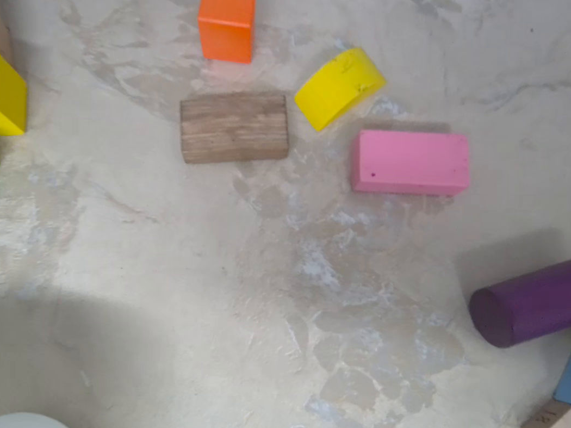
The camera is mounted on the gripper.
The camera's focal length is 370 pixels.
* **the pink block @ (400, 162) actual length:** 0.06 meters
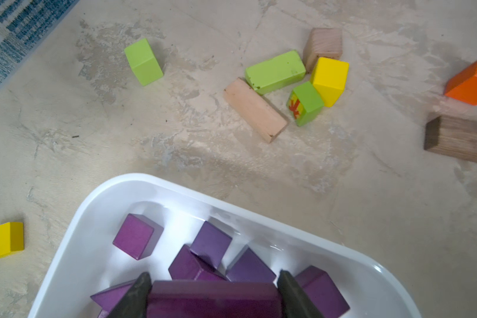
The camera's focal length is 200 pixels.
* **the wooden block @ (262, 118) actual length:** 0.08 meters
